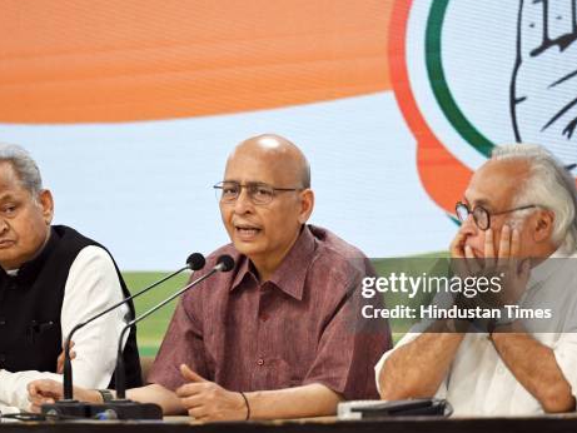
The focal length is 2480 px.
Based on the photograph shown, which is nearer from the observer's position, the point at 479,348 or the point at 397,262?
the point at 479,348

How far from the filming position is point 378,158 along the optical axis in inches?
294

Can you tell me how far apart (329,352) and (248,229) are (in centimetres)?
58

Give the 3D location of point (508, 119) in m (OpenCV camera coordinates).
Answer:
(0.65, -0.29, 7.35)

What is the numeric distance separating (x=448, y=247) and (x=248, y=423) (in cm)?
266

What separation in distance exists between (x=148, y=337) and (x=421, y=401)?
9.81ft

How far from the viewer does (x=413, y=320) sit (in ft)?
20.4

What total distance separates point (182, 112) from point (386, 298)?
1.51m

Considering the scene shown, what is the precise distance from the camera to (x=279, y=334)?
268 inches

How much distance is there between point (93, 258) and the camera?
7.41 metres

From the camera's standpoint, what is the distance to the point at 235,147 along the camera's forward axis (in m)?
7.23

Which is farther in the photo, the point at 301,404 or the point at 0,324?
the point at 0,324

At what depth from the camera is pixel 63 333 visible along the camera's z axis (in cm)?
728

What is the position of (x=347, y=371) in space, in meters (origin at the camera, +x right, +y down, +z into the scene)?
(0.15, 0.40, 6.40)

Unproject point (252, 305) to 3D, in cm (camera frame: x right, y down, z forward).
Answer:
(-10, 25, 693)

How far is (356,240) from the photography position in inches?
290

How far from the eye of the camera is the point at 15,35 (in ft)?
26.0

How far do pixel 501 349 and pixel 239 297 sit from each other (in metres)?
1.35

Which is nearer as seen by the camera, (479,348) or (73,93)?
(479,348)

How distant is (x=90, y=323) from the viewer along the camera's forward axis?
705 centimetres

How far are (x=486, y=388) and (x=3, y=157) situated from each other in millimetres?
2136
